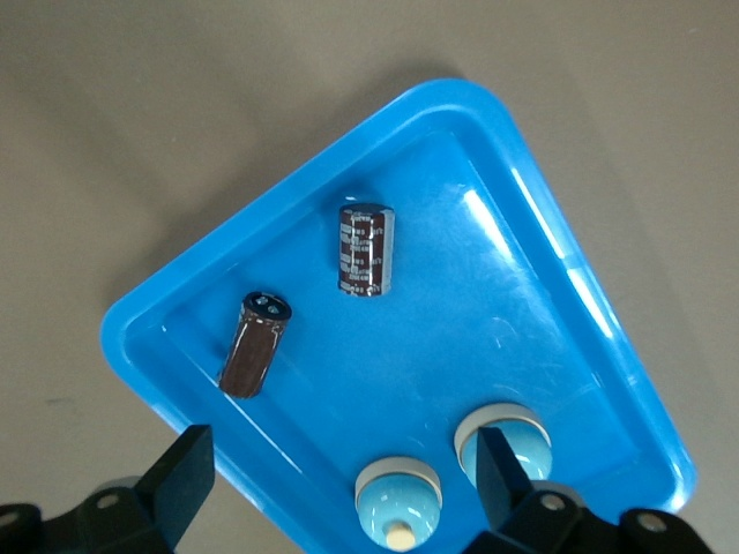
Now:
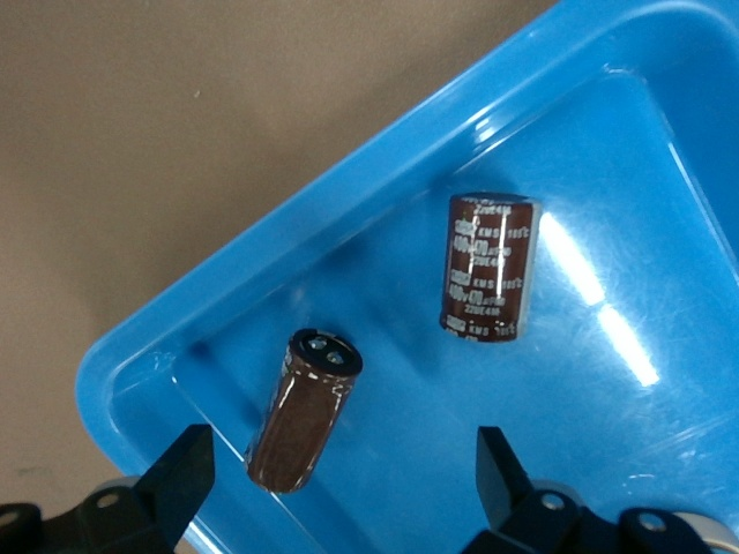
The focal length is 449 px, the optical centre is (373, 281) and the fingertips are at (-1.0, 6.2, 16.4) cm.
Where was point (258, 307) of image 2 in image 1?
[219, 280]
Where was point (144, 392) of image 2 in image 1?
[145, 337]
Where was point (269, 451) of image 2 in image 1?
[233, 371]
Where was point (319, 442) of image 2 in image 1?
[265, 365]
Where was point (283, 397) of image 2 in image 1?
[240, 336]
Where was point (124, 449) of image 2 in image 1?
[136, 375]
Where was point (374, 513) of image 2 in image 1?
[307, 414]
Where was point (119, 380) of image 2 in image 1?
[129, 329]
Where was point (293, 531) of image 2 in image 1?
[251, 429]
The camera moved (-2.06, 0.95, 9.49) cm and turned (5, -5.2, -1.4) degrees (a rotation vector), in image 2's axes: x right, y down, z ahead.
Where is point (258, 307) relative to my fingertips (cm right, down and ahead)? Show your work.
Match in image 1: (219, 280)
Lens distortion: small
Without the rotation = (219, 280) rotated by (-5, 5.2, 1.4) degrees = (262, 316)
Shift in y = 316 - 307 = 9 px, too small to triangulate
Depth by eye ≈ 18.0 cm
Right of the camera = (x - centre x) * depth / focal length = (258 - 373) * 18.0 / 449 = -4.6 cm
Down from the camera = (y - centre y) * depth / focal length = (307 - 281) * 18.0 / 449 = 1.0 cm
From the fingertips = (right, down, depth) - fingertips = (-4.6, 1.0, 18.0) - (-1.0, 6.2, 16.4) = (-3.6, -5.2, 1.6) cm
If I closed now, would that point be between the fingertips? no
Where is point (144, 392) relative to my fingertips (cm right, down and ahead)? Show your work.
Match in image 1: (145, 337)
Lens distortion: small
Without the rotation = (145, 337) rotated by (-5, 5.2, 1.4) degrees = (190, 369)
Shift in x = 190 - 144 = 46 px
Pixels from centre = 190 - 373 = -183 px
Depth = (focal length * move right - pixels from centre * move ahead) / shift = (449 * (-2.06) - (-183) * 9.49) / 46 = (-924.94 - (-1736.67)) / 46 = 811.73 / 46 = 17.6 cm
Right of the camera = (x - centre x) * depth / focal length = (144 - 373) * 17.6 / 449 = -9.0 cm
Down from the camera = (y - centre y) * depth / focal length = (392 - 281) * 17.6 / 449 = 4.4 cm
From the fingertips = (right, down, depth) - fingertips = (-9.0, 4.4, 17.6) - (-1.0, 6.2, 16.4) = (-8.0, -1.8, 1.2) cm
If I closed now, would that point be between the fingertips? no
